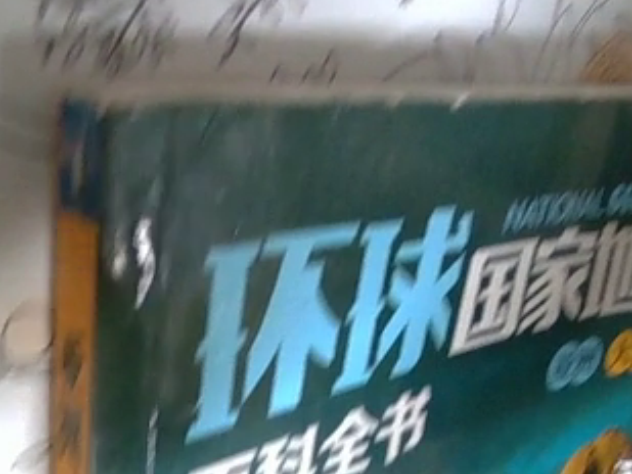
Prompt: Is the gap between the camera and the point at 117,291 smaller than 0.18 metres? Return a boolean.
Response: true

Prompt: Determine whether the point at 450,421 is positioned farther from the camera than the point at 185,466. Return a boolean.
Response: true

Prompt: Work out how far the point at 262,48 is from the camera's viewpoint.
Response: Roughly 0.100 metres from the viewpoint.

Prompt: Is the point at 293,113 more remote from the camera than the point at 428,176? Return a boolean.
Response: false

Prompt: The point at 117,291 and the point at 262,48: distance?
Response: Looks like 0.036 metres.

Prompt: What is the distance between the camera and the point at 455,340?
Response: Depth: 0.134 metres.

